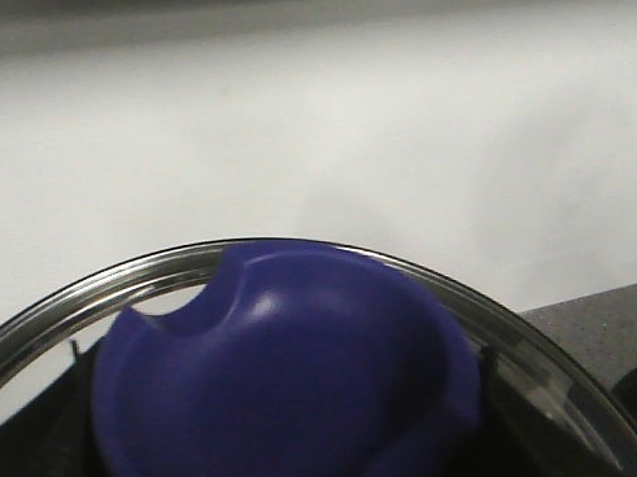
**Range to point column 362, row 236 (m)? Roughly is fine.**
About 0.45 m

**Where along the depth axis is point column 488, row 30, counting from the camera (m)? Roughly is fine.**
About 0.40 m

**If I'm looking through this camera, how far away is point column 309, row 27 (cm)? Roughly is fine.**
About 35 cm

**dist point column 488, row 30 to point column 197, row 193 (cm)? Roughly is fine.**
About 21 cm

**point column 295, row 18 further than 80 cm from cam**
No

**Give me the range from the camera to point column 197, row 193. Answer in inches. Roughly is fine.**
About 15 in

